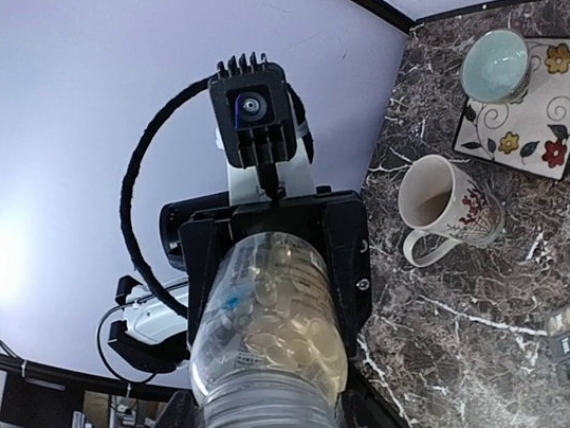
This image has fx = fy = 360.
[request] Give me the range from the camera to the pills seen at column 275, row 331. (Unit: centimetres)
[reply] Depth: 9.5 cm.
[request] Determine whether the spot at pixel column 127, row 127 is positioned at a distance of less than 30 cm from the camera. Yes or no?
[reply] No.
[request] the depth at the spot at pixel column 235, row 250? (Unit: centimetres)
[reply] Approximately 15.3 cm.
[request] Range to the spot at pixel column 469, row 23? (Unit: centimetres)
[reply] Close to 56.0 cm.
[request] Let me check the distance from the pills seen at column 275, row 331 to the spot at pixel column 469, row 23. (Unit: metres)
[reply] approx 0.700 m
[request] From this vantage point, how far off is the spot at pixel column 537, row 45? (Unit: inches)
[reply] About 16.1 in from the camera.
